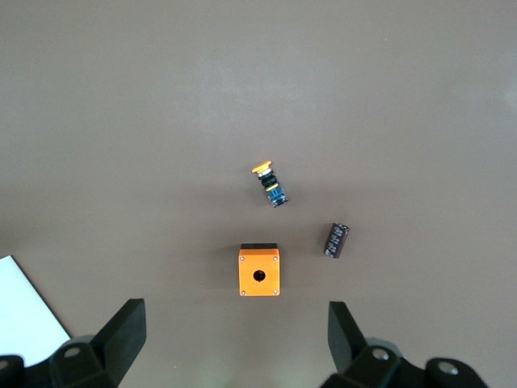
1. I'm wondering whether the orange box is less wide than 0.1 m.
Yes.
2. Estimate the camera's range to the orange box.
Around 0.552 m.
